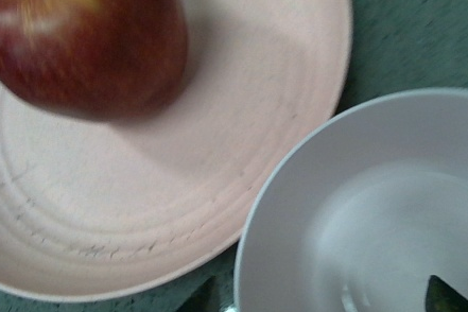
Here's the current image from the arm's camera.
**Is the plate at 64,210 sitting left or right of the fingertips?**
left

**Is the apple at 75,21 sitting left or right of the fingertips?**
left

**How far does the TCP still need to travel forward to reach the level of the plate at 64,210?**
10.0 cm

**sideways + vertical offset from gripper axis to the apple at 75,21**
left by 7.8 cm and up by 4.8 cm

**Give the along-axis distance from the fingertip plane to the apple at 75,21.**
7.8 cm

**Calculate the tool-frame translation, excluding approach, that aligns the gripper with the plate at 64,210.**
left by 11.6 cm and down by 4.3 cm

